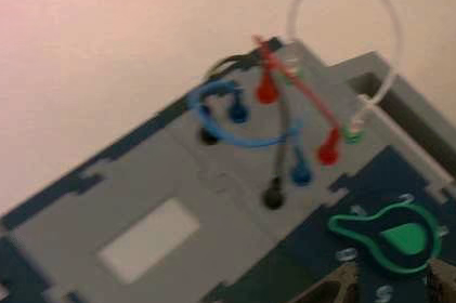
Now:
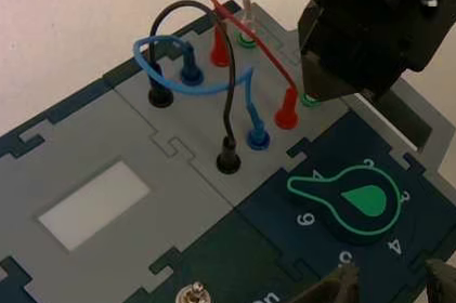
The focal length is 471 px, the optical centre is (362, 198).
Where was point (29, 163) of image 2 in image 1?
[90, 200]
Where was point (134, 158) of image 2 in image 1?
[186, 194]
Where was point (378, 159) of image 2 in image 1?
[416, 194]
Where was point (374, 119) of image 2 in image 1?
[411, 153]
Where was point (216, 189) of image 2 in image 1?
[261, 225]
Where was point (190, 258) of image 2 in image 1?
[237, 292]
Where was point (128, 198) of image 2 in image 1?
[180, 233]
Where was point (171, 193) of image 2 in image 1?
[220, 228]
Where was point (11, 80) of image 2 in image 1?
[66, 110]
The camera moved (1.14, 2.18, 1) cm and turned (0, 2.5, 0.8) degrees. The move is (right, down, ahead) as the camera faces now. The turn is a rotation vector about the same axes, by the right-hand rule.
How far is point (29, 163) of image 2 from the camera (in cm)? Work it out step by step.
Same point in image 1: (90, 200)
Lens distortion: small
Without the rotation = (90, 200) rotated by (0, -2.5, -0.8) degrees = (62, 204)
Parallax in y = 204 - 163 = 41 px
Pixels from centre = 204 - 198 = 6 px
Depth = (focal length * move down - pixels from centre * move ahead) / parallax = (471 * 2.18 - 6 * 1) / 41 = (1026.78 - 6) / 41 = 1020.78 / 41 = 24.9 cm
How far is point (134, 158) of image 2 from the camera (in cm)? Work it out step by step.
Same point in image 1: (186, 194)
Lens distortion: small
Without the rotation = (186, 194) rotated by (0, -2.5, -0.8) degrees = (162, 197)
Parallax in y = 197 - 158 = 39 px
Pixels from centre = 197 - 198 = -1 px
Depth = (focal length * move down - pixels from centre * move ahead) / parallax = (471 * 2.18 - (-1) * 1) / 39 = (1026.78 - (-1)) / 39 = 1027.78 / 39 = 26.4 cm
